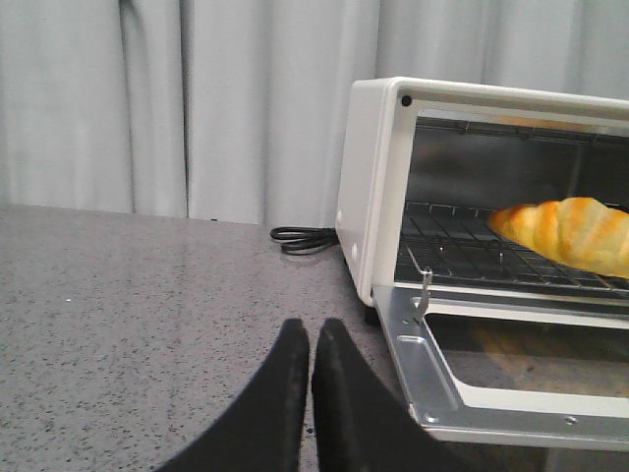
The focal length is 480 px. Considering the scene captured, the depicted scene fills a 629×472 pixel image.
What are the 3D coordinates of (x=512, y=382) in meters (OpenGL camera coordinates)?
(0.143, -0.120, -0.354)

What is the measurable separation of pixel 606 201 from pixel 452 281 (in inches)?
10.31

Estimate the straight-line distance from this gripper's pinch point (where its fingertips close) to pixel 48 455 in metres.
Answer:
0.21

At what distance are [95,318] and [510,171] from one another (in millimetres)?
445

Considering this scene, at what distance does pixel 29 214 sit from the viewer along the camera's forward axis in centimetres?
61.3

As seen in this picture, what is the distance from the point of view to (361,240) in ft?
1.29

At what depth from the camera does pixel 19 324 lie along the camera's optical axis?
1.193 ft

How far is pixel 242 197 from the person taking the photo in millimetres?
668

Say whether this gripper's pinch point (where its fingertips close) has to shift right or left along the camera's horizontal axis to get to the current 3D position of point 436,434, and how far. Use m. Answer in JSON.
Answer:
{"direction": "right", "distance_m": 0.059}

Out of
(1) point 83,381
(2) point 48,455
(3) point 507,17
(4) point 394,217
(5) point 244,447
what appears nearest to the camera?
(5) point 244,447

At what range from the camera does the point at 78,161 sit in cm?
64.4

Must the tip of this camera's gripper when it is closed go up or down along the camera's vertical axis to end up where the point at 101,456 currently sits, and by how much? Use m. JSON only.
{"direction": "down", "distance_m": 0.090}

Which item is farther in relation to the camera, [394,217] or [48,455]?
[394,217]

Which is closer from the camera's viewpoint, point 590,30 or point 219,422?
point 219,422

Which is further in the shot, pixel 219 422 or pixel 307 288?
pixel 307 288

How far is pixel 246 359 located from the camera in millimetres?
347

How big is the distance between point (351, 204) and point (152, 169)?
319mm

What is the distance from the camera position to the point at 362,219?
397 mm

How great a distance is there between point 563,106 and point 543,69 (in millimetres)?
328

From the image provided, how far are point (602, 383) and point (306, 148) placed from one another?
442 mm

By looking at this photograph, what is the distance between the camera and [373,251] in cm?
37.6

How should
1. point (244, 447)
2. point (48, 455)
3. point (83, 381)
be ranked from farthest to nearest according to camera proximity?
point (83, 381)
point (48, 455)
point (244, 447)

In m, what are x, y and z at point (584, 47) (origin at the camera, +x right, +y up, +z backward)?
(0.363, 0.227, -0.660)

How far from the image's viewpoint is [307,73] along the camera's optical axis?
65.0 cm

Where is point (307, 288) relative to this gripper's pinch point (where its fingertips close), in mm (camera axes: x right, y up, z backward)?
(-7, -38, -360)

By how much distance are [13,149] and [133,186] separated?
15.6 cm

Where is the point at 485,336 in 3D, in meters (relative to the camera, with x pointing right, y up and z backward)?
(0.145, -0.103, -0.416)
